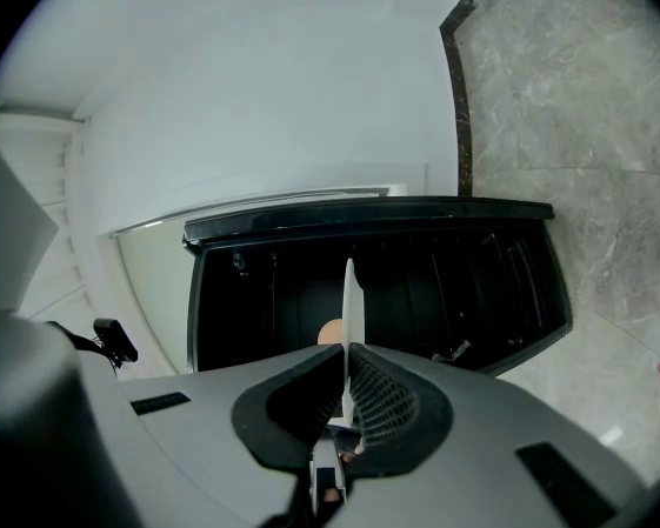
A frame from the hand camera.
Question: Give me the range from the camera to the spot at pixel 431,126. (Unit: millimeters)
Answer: Approximately 656 millimeters

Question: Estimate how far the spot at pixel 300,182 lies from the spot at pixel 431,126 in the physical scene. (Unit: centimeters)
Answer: Approximately 72.1 centimeters

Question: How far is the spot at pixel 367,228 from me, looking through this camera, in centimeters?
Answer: Approximately 37.9 centimeters

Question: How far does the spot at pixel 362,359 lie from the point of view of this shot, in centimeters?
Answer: Approximately 9.2 centimeters

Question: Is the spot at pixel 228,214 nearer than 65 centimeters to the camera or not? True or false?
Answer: True

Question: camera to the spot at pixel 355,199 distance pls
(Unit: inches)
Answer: Approximately 13.7 inches

